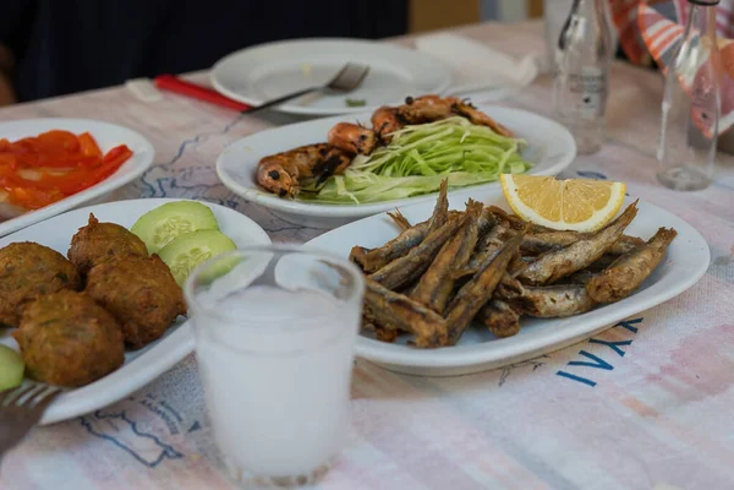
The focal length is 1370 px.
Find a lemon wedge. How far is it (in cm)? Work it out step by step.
Pixel: (563, 201)
Edge pixels: (504, 194), (620, 206)
Apparent size = sqrt((620 - 504)**2 + (206 - 194)**2) = 117 px
Actual size ~ 7.0 cm
Distance = focal length * actual size / apparent size = 1370 * 7.0 / 117 = 82.0 cm
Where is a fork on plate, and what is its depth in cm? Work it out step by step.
Pixel: (334, 85)
Edge pixels: (242, 113), (368, 70)
Apparent size = sqrt((368 - 242)**2 + (113 - 70)**2) = 133 px
Actual size ~ 11.2 cm
Distance = focal length * actual size / apparent size = 1370 * 11.2 / 133 = 115.4 cm
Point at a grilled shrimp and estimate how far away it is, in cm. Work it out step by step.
Pixel: (447, 110)
Edge pixels: (400, 105), (511, 132)
Apparent size = sqrt((511 - 400)**2 + (132 - 105)**2) = 114 px
Actual size ~ 8.2 cm
Distance = focal length * actual size / apparent size = 1370 * 8.2 / 114 = 98.5 cm
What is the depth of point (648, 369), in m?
0.727
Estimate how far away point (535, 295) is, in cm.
72.6
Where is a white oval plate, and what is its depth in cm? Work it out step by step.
Pixel: (532, 328)
Edge pixels: (360, 336), (705, 270)
Apparent size = sqrt((705 - 360)**2 + (336 - 270)**2) = 351 px
Actual size ~ 18.4 cm
Distance = focal length * actual size / apparent size = 1370 * 18.4 / 351 = 71.8 cm
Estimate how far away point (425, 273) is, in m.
0.735
